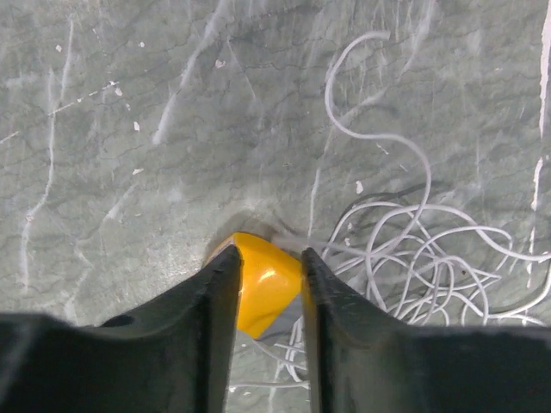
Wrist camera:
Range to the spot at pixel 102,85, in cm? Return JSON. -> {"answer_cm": 16.2}
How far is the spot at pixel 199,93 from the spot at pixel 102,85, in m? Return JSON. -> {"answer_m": 0.041}
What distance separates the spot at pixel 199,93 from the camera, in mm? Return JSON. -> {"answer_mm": 167}
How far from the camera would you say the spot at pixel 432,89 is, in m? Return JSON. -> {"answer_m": 0.176}
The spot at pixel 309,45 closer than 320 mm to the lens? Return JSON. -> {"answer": true}
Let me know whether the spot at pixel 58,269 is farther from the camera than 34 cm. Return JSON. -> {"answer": false}
